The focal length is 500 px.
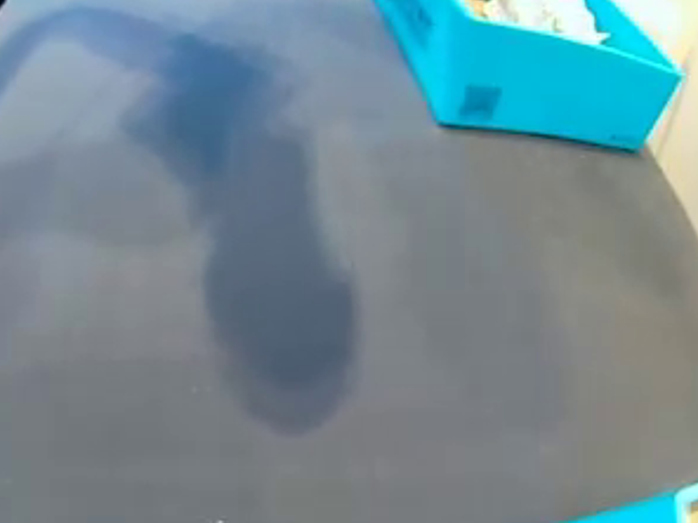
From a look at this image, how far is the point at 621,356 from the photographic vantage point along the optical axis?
16.00 inches

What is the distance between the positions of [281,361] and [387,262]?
127 mm

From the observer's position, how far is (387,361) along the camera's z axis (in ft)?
1.216

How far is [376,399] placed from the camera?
1.157 feet

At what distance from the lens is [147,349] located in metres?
0.350

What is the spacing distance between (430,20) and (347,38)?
0.149 metres

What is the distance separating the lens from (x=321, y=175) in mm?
470

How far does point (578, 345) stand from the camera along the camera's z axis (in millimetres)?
405

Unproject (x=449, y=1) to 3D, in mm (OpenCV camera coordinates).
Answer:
(113, -267, 451)

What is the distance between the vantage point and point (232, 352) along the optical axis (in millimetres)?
358

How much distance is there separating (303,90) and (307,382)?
1.130ft

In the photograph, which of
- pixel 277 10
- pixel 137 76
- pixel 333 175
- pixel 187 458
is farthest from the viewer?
pixel 277 10

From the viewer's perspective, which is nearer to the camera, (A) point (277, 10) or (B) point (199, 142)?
(B) point (199, 142)

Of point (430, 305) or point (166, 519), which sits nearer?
point (166, 519)

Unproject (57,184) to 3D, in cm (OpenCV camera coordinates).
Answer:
(-28.4, -9.1, 43.8)

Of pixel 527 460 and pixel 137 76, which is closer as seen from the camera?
pixel 527 460

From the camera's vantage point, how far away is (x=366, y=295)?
0.400 m

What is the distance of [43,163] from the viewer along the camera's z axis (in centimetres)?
45.4

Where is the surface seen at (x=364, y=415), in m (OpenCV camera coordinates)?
(0.013, 0.109, 0.344)

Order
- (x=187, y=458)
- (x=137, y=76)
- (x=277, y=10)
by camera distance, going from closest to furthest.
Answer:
(x=187, y=458) → (x=137, y=76) → (x=277, y=10)

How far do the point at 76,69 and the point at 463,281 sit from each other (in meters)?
0.540

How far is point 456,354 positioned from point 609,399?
0.151m

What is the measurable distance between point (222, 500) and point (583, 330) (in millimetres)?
337
